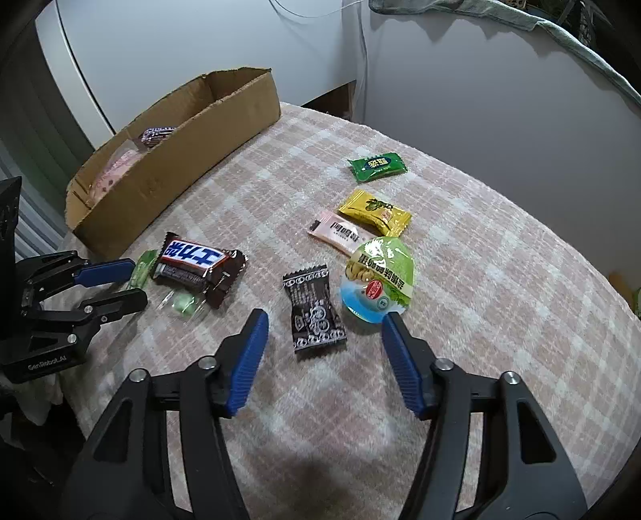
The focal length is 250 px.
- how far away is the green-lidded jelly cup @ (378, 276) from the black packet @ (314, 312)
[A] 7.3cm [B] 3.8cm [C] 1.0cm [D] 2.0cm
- B
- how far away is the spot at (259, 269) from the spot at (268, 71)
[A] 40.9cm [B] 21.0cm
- B
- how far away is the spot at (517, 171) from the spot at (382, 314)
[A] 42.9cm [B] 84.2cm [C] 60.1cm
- C
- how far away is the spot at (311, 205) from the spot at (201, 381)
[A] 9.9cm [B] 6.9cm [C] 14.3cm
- C
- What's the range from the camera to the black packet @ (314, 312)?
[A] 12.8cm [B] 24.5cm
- A
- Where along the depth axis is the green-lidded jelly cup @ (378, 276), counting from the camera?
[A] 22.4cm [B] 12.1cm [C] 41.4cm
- B
